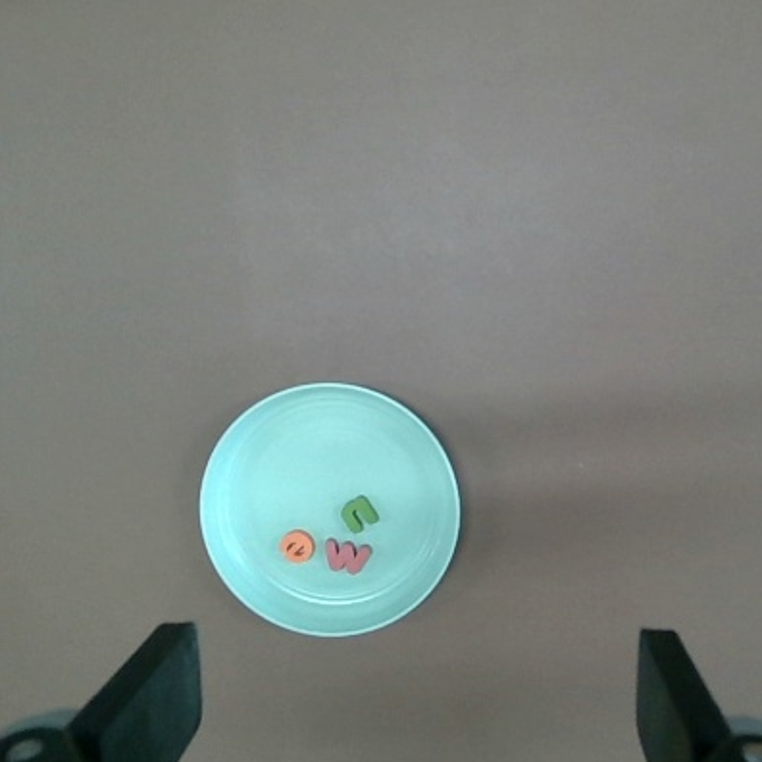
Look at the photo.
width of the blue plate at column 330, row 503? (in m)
about 0.197 m
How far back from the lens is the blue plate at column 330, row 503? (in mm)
about 587 mm
